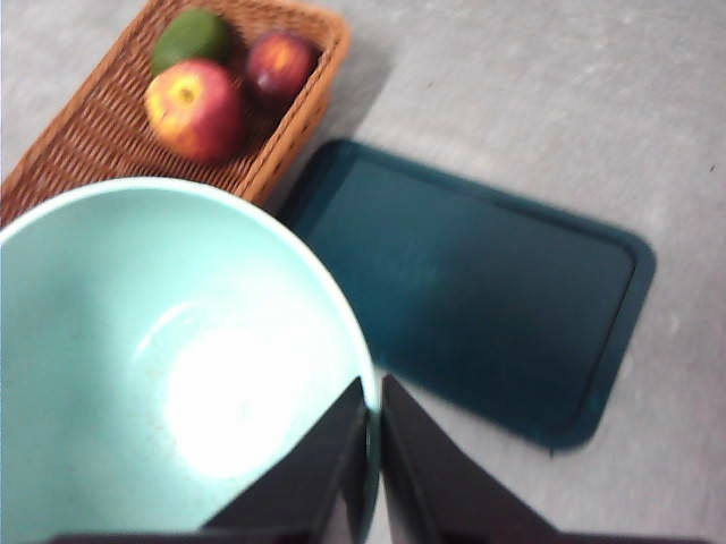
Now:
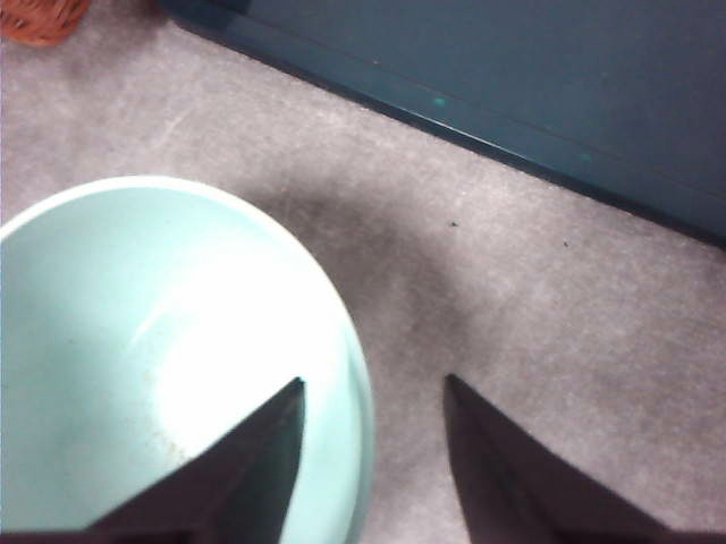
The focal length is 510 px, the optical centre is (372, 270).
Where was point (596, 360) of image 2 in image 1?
hidden
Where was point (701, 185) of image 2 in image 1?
[498, 406]
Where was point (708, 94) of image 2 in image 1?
[501, 363]
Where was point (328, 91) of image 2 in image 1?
hidden
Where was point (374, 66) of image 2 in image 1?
hidden
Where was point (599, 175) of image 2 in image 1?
[453, 400]
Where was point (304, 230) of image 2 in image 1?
hidden
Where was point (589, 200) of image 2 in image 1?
[451, 410]
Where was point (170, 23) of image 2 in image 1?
hidden
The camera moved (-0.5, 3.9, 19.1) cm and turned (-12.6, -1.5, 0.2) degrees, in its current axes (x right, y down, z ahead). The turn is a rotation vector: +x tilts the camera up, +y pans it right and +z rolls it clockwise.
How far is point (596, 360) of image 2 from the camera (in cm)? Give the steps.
Same point in image 1: hidden, so can't triangulate
Estimated depth ≈ 15.0 cm
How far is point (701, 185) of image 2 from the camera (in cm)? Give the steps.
Same point in image 1: (498, 406)
Lens distortion: small
With the camera's turn undone = (498, 406) rotated by (12.6, 1.5, -0.2) degrees = (508, 291)
Disparity in x = 508 - 701 = -193 px
Pixels from centre = 508 - 372 = 136 px
Depth = (focal length * move right - pixels from centre * move ahead) / disparity = (510 * (-0.5) - 136 * 19.1) / (-193) = (-255 - 2597.6) / (-193) = -2852.6 / (-193) = 14.8 cm
